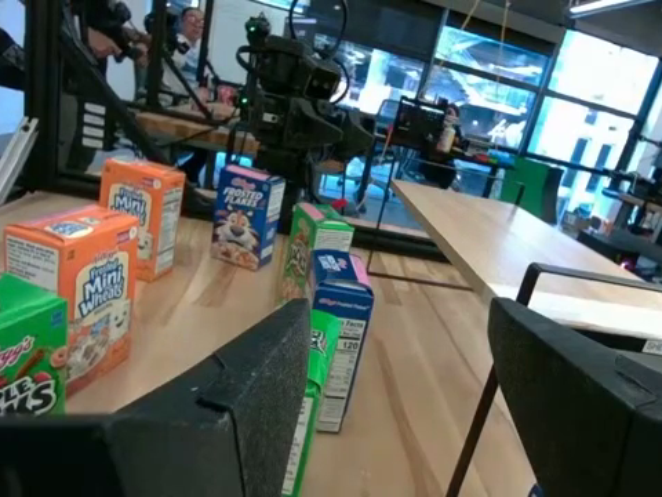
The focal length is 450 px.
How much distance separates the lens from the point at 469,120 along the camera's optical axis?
4469 millimetres

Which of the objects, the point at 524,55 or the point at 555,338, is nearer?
the point at 555,338

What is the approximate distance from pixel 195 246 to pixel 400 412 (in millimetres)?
382

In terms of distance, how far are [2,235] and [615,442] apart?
658 mm

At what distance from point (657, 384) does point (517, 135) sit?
492.8 centimetres

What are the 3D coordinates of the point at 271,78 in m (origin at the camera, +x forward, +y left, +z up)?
(0.591, 0.077, 0.223)

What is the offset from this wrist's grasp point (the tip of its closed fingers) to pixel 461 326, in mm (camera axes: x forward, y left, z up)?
(458, -149, -82)

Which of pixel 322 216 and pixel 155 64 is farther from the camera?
pixel 155 64

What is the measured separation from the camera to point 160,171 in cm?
48.5

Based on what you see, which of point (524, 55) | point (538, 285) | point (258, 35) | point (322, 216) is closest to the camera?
point (538, 285)

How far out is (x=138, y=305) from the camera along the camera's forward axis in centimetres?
46.6

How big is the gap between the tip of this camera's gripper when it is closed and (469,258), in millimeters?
251

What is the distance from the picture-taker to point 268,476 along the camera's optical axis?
0.076 metres

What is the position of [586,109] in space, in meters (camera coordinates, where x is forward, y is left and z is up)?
(4.340, -2.615, 1.419)

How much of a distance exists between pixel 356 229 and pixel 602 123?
4648 millimetres

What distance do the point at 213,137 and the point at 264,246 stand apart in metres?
1.411

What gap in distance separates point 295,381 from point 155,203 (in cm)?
44.1

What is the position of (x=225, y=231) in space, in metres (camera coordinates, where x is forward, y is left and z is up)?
(0.598, 0.136, 0.023)

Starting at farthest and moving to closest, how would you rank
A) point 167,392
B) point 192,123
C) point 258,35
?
point 192,123, point 258,35, point 167,392

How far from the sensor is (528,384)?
8.4 centimetres

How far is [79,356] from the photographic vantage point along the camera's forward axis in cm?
32.6

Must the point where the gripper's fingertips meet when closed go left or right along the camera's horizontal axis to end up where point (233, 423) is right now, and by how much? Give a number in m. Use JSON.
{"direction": "left", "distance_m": 0.033}

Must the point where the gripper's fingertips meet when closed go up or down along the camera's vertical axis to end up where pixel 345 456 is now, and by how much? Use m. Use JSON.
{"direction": "down", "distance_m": 0.134}

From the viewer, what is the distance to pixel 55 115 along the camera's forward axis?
2.275ft

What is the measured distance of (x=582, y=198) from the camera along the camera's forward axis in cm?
448.2

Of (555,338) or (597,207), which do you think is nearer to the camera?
(555,338)

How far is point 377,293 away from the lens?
614mm
